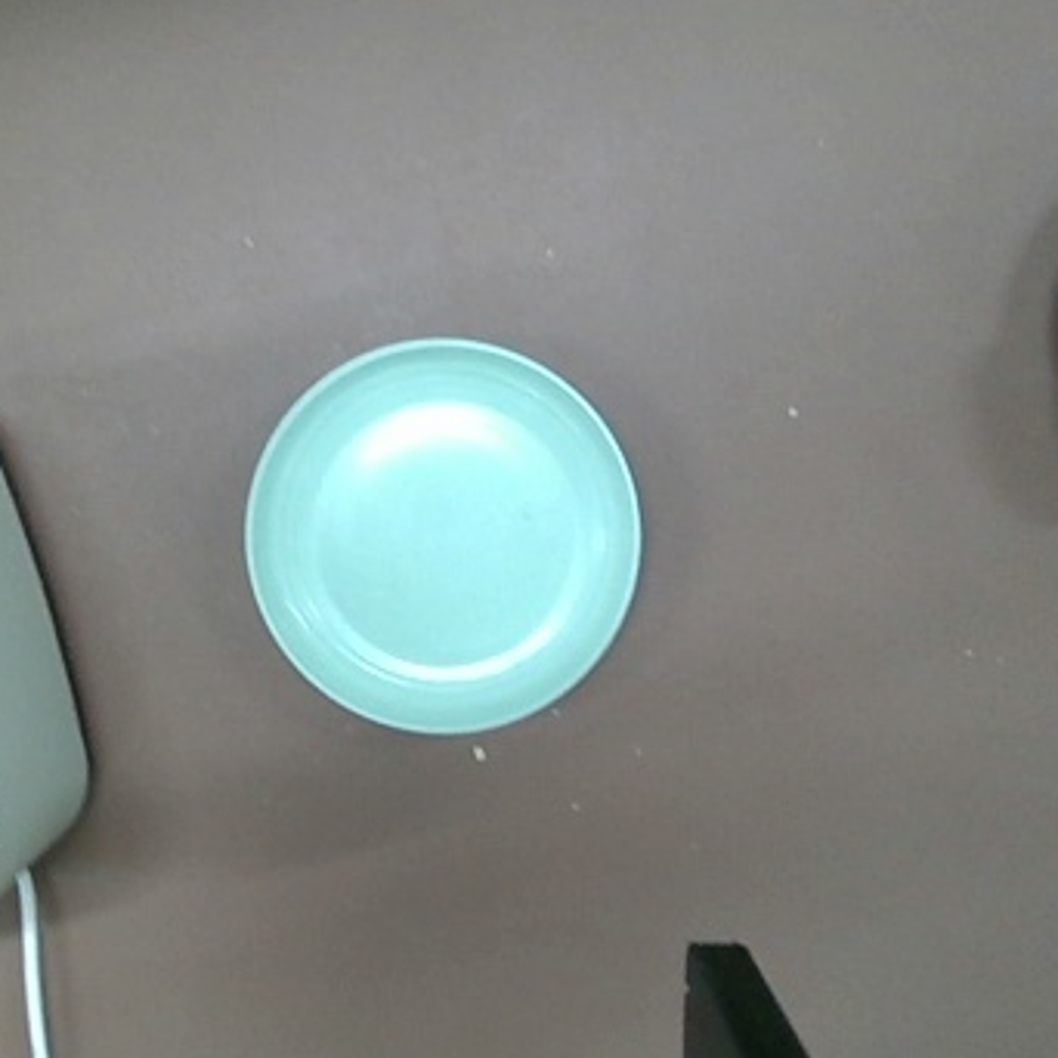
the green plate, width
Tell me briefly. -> I'd say 198 millimeters.
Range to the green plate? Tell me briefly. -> I'd say 622 millimeters.
